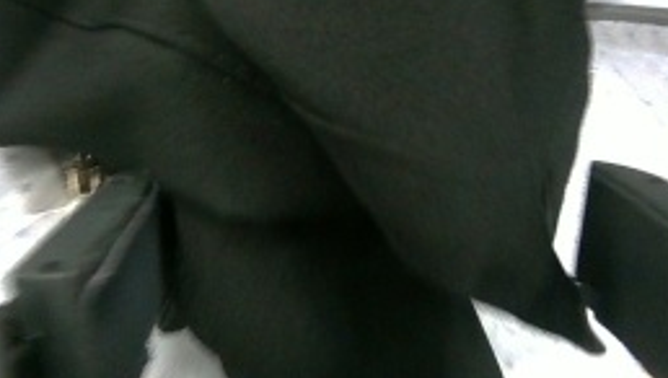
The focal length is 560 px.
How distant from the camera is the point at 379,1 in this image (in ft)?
0.242

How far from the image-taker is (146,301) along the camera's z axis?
82 millimetres

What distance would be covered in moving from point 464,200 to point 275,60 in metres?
0.032

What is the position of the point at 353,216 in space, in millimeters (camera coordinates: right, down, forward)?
(3, 4, 96)

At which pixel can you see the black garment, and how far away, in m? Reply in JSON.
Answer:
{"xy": [332, 78], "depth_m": 0.075}

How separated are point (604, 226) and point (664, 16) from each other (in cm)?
10.7

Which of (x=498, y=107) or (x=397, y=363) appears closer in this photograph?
(x=498, y=107)

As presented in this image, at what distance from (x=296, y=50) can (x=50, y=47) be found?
0.047 m

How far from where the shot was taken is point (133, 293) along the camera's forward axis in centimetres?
7.7

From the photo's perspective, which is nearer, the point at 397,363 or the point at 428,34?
the point at 428,34

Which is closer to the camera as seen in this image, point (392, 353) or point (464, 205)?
point (464, 205)

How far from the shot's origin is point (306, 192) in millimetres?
89

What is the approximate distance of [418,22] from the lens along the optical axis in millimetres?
75

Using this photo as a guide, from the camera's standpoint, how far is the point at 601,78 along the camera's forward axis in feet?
0.530

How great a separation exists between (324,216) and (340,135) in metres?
0.020

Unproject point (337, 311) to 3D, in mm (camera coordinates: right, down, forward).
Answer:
(1, 21, 97)

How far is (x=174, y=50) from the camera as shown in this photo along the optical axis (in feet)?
0.276

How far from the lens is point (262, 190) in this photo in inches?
3.46
